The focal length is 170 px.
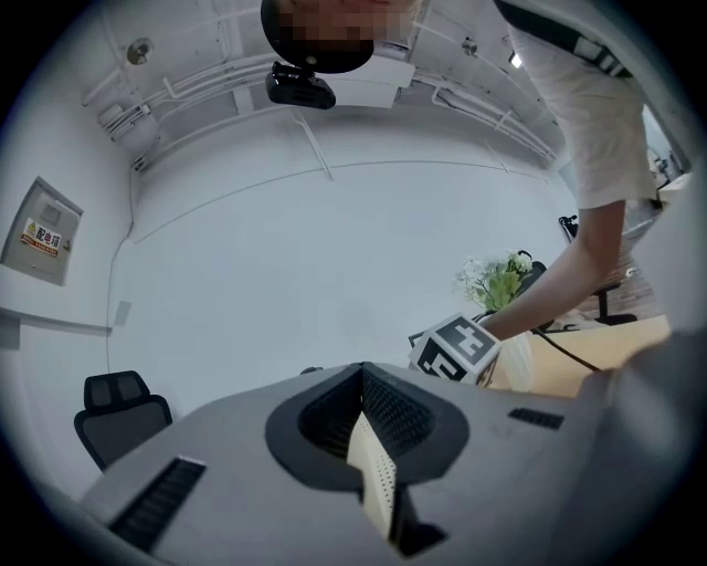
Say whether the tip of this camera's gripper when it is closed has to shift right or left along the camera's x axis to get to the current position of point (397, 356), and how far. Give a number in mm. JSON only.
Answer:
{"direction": "right", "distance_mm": 200}

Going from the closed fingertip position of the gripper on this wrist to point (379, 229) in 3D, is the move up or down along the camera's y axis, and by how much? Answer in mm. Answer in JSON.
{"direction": "up", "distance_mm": 363}

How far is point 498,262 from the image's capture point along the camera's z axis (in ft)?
0.989

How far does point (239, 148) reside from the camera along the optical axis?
0.952 metres

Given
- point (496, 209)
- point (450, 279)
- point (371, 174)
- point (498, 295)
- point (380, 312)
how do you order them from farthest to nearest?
1. point (496, 209)
2. point (371, 174)
3. point (450, 279)
4. point (380, 312)
5. point (498, 295)

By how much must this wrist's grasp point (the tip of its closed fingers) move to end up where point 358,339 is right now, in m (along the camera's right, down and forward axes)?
(0.008, 0.222, 0.661)

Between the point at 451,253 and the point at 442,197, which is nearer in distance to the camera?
the point at 451,253

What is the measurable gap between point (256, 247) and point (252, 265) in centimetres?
10.7

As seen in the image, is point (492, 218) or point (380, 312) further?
point (492, 218)

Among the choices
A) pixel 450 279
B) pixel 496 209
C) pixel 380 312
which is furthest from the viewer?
pixel 496 209

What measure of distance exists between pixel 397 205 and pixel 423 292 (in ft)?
1.917

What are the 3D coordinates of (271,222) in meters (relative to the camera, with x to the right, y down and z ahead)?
(-0.471, -0.336, 0.853)

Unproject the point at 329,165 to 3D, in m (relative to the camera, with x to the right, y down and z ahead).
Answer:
(-0.177, -0.822, 1.024)

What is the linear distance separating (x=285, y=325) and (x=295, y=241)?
435mm

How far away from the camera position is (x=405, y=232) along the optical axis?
0.966 metres

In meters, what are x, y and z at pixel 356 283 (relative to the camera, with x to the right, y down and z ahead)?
(0.006, 0.006, 0.840)

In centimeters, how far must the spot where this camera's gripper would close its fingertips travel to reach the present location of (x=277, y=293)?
76.3

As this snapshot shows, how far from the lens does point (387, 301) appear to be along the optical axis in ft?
2.749

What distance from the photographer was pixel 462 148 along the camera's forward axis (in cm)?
142.4

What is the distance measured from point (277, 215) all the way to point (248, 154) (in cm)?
69.5

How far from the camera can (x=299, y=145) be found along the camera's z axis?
1.036 metres

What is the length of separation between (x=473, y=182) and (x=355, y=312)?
164.0 centimetres

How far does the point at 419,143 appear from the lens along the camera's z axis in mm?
1278

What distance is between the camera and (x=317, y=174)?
3.234 ft

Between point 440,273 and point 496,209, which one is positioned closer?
point 440,273

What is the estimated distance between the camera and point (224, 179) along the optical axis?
87.4 centimetres

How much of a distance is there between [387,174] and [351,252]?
70.6 cm
